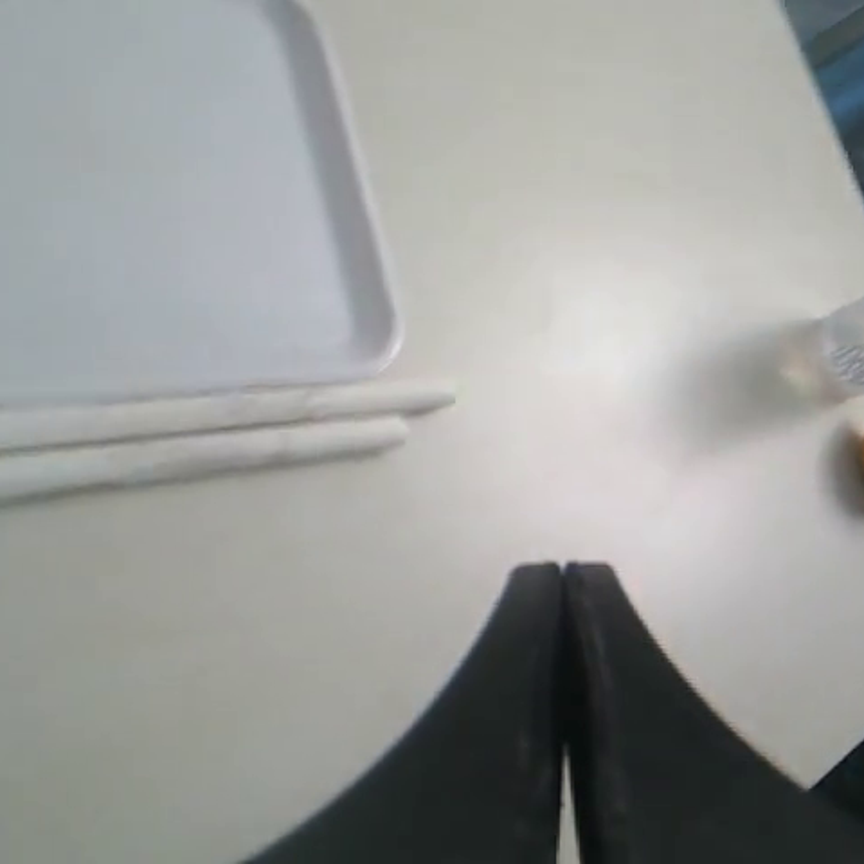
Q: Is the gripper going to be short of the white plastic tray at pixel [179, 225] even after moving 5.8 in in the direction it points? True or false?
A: True
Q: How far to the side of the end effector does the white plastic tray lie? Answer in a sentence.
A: The side offset from the fingertips to the white plastic tray works out to 5.6 in left.
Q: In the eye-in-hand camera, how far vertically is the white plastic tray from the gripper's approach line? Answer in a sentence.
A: For the arm to point straight at the white plastic tray, its up/down shift in the gripper's own frame is 0.5 in up.
